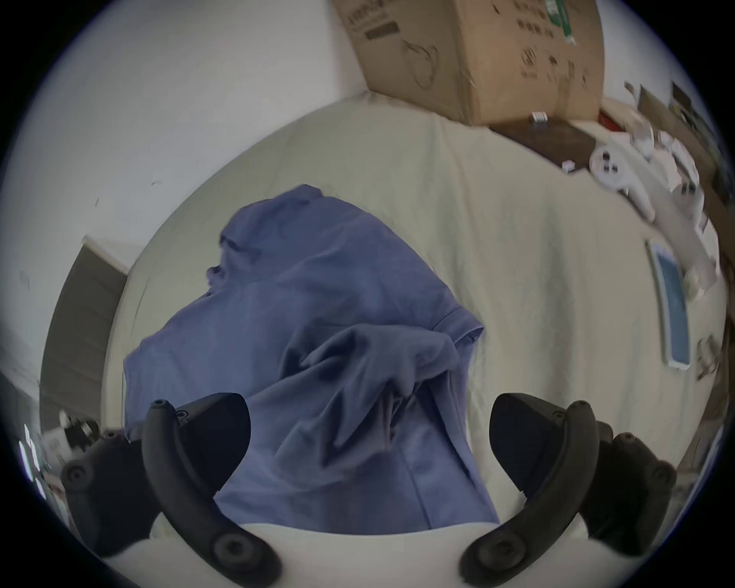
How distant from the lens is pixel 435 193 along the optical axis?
0.23 metres

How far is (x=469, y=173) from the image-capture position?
0.23 metres

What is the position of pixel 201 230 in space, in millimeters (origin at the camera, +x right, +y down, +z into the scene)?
(-396, -153, 406)

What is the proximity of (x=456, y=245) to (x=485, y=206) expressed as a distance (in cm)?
6.6

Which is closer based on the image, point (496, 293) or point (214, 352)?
point (496, 293)

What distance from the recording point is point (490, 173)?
218 millimetres

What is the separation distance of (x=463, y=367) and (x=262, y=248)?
25.1 cm

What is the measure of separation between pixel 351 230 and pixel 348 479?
212 mm

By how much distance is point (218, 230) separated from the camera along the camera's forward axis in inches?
14.05

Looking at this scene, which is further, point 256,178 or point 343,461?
point 256,178

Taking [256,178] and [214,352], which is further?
[256,178]

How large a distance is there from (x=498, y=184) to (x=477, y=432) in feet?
0.84

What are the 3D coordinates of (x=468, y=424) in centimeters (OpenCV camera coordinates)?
(7.0, 9.0, 12.3)

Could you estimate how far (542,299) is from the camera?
0.14 m

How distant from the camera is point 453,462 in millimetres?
112

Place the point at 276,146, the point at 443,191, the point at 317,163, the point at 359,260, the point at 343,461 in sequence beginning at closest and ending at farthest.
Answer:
the point at 343,461
the point at 359,260
the point at 443,191
the point at 317,163
the point at 276,146

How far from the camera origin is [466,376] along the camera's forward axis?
13.8cm

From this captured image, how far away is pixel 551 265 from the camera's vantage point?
14.9 cm

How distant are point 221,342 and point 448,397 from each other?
234 mm

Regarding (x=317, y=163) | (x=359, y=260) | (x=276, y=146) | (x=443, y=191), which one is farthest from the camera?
(x=276, y=146)

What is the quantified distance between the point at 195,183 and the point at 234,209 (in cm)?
58.3

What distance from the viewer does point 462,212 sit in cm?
20.2

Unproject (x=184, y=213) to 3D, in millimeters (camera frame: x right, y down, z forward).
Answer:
(-687, -302, 589)
